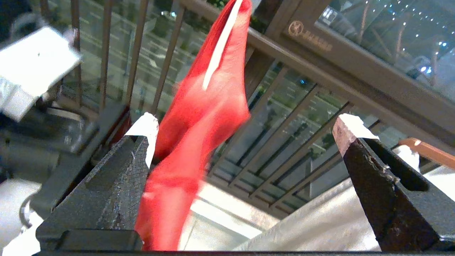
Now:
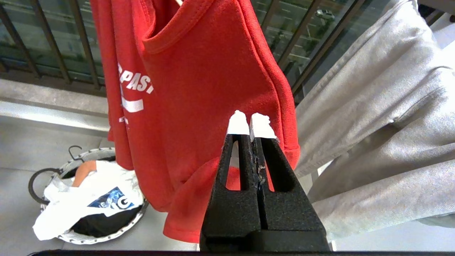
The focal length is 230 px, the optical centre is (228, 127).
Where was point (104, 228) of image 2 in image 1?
out of view
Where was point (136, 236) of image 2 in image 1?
out of view
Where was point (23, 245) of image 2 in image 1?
out of view
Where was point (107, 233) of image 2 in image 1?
out of view
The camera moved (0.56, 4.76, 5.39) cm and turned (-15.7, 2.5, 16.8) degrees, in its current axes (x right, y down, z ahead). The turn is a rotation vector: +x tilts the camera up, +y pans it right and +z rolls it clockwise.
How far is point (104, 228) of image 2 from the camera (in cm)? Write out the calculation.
In image 1: out of view, so can't triangulate
Estimated depth ≈ 87.8 cm
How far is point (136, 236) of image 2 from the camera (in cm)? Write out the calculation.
In image 1: out of view, so can't triangulate
Estimated depth ≈ 96.4 cm
